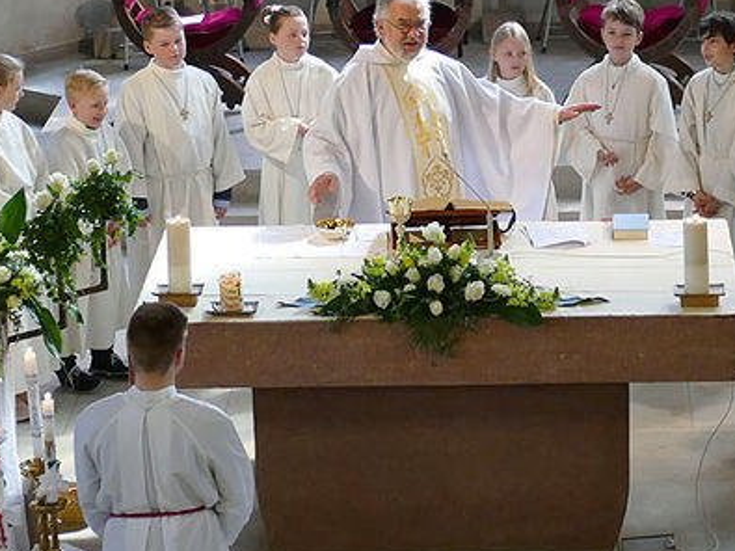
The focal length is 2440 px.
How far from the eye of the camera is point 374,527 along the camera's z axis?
887 cm

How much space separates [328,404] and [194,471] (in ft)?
5.83

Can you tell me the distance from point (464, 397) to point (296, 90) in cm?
293

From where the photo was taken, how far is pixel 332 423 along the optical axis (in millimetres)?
8759

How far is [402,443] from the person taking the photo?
28.8 feet

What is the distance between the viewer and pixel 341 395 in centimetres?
874

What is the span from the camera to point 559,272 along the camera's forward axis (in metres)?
8.60

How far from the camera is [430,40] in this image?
45.5ft

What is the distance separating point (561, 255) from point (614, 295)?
514 millimetres

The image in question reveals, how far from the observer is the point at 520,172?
32.8ft

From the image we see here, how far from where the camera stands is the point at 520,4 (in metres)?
16.1

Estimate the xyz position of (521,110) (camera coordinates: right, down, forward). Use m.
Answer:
(0.63, -0.67, 9.95)

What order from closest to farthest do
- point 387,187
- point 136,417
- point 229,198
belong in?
point 136,417 < point 387,187 < point 229,198

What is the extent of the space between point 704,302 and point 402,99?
2.02 meters

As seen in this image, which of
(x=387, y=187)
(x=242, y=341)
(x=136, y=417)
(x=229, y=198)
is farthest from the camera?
(x=229, y=198)

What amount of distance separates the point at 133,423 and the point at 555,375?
1802mm

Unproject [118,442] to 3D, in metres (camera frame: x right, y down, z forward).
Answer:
(-0.71, 0.47, 6.99)

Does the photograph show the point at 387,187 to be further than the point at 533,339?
Yes

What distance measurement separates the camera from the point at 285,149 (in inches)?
442

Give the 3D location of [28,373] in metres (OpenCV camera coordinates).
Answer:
(-1.11, 0.32, 8.11)

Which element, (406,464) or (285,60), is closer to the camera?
(406,464)

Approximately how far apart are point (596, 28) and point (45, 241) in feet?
19.7

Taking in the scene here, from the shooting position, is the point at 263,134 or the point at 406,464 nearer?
the point at 406,464
